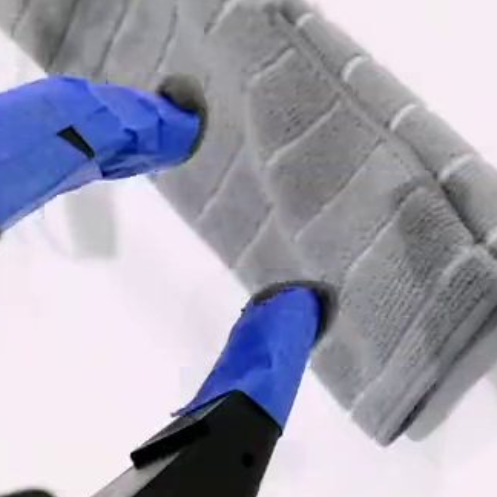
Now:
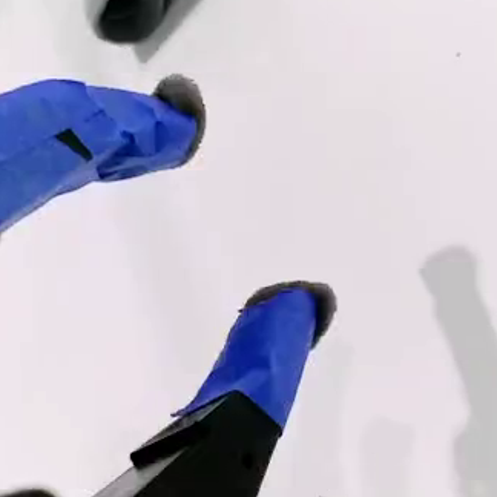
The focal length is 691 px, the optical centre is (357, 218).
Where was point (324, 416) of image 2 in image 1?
out of view
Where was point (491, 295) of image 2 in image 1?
out of view
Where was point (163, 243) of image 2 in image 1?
hidden
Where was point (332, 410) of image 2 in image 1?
out of view
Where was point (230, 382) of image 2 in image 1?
on the gripper
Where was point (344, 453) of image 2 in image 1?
out of view
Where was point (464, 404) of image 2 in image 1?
out of view
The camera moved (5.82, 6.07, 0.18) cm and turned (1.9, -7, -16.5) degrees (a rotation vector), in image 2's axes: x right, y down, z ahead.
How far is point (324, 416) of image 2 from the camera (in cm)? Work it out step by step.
In image 1: out of view, so can't triangulate
Estimated depth ≈ 23.1 cm
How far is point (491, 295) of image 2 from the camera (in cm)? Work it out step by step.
In image 1: out of view, so can't triangulate
Estimated depth ≈ 19.3 cm
